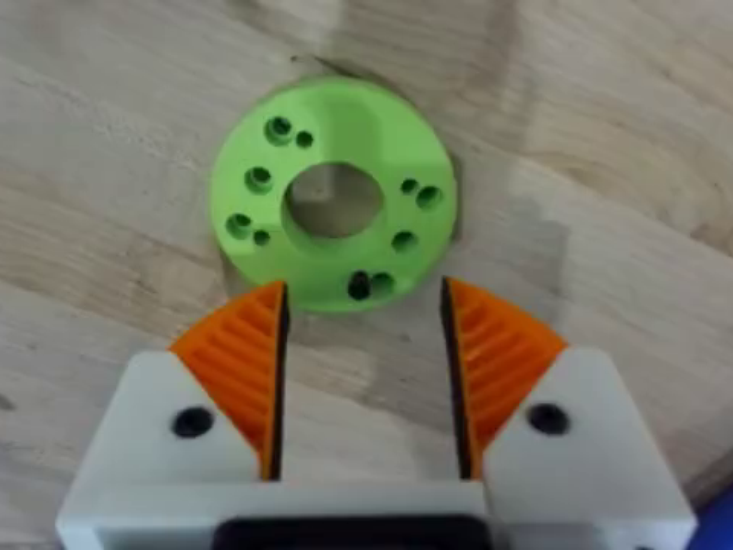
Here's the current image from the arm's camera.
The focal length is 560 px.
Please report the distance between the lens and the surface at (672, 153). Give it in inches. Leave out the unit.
8.6

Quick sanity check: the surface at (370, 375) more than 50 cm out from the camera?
nope

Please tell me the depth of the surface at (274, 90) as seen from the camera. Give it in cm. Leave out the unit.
19.9

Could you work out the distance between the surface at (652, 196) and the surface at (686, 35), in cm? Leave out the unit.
6.1

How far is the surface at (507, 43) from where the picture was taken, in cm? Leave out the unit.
19.7

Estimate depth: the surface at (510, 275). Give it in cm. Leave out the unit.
24.2

